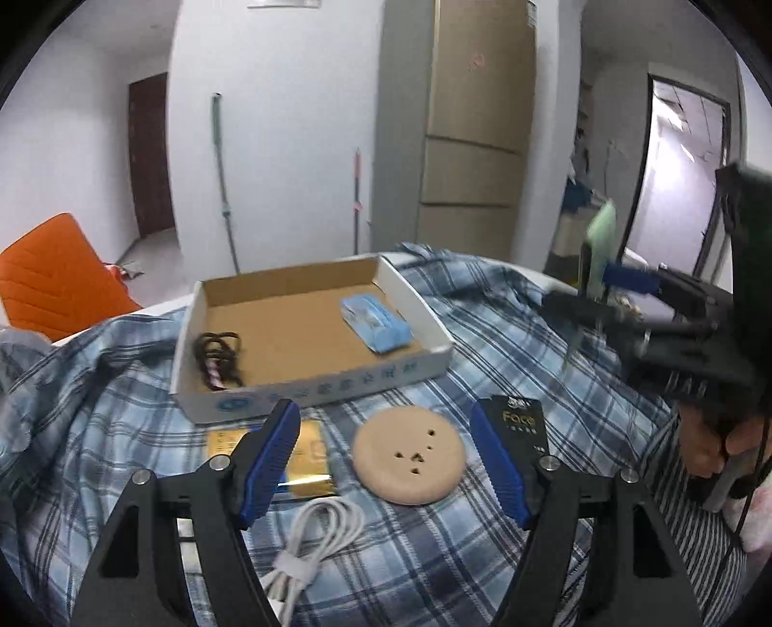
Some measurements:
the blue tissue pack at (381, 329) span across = 0.04 meters
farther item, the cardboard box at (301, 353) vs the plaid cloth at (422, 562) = the cardboard box
